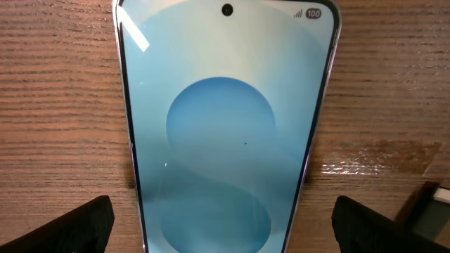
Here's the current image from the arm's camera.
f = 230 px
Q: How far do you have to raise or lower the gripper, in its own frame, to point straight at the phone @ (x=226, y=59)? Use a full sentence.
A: The up/down offset of the phone @ (x=226, y=59) from the tool axis, in the gripper's own frame, is 2.3in up.
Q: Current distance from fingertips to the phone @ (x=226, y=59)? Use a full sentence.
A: The separation between the fingertips and the phone @ (x=226, y=59) measures 2.3in.
